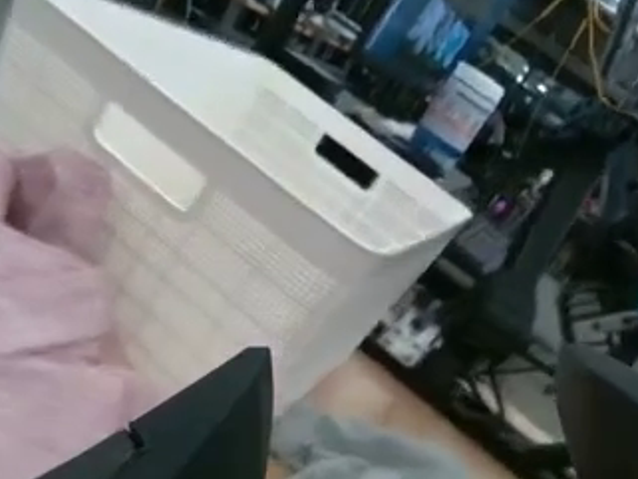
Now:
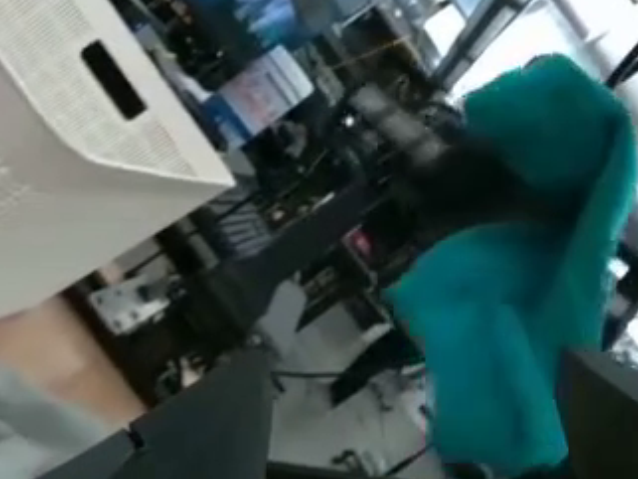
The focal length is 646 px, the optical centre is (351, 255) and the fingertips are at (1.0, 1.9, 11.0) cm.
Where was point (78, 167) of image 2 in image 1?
[374, 260]
